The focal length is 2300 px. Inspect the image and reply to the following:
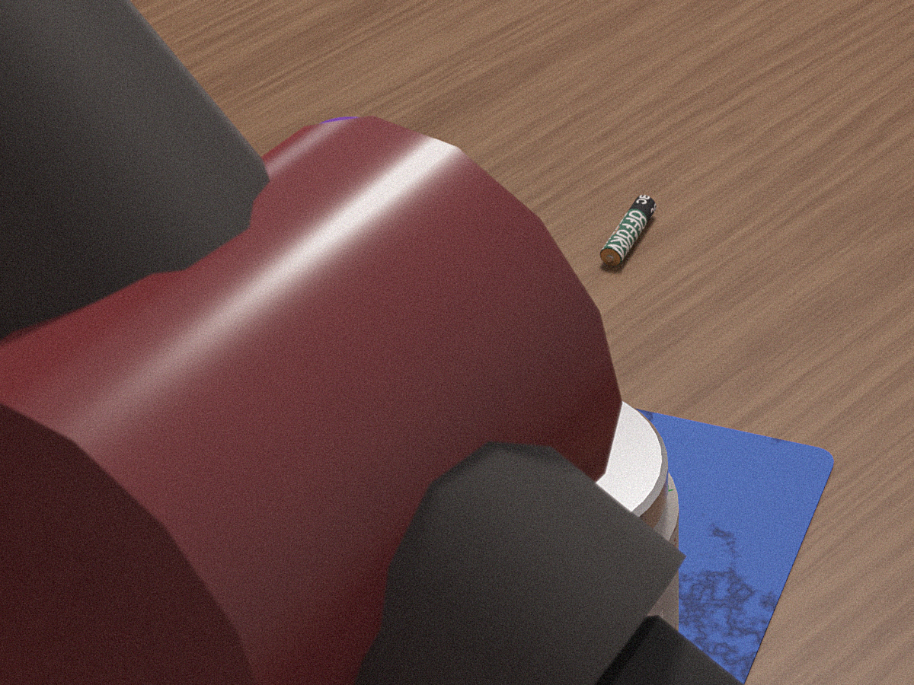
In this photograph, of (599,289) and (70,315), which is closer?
(70,315)

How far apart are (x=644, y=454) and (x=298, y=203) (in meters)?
0.34

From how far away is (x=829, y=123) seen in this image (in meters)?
1.11

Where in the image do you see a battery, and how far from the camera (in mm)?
(627, 230), 1039 mm

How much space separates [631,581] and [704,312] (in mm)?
622

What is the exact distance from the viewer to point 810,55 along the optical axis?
45.81 inches

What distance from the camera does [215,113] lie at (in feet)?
1.37

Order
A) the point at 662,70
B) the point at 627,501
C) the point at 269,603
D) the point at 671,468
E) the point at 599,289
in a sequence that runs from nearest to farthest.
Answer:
the point at 269,603, the point at 627,501, the point at 671,468, the point at 599,289, the point at 662,70

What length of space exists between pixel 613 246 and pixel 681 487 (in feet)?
0.50

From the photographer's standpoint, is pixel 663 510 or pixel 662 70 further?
pixel 662 70

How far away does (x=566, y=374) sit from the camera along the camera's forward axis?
1.345 feet

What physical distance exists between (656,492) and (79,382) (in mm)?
365

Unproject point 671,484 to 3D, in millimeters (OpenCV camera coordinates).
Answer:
(69, 46, 739)

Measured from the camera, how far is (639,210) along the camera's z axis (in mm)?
1050

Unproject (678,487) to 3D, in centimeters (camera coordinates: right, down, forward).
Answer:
(8.8, 5.8, 91.7)

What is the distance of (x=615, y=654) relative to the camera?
15.05 inches

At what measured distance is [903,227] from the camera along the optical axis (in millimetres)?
1046

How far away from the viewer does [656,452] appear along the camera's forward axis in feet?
2.37
